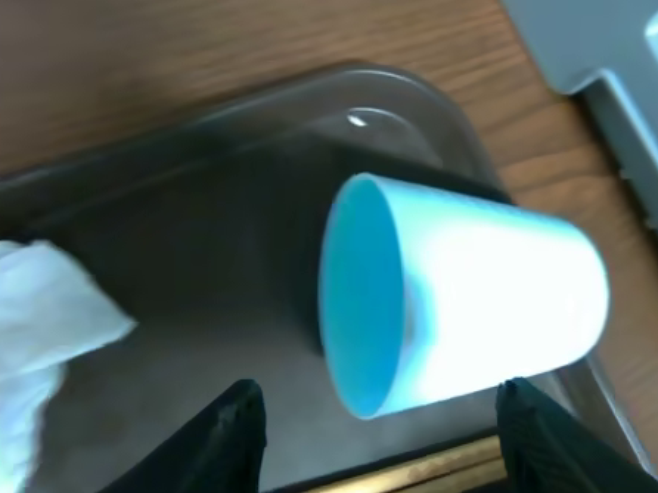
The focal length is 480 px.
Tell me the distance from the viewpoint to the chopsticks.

18.4cm

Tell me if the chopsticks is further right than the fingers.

yes

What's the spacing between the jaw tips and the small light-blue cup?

4.4cm

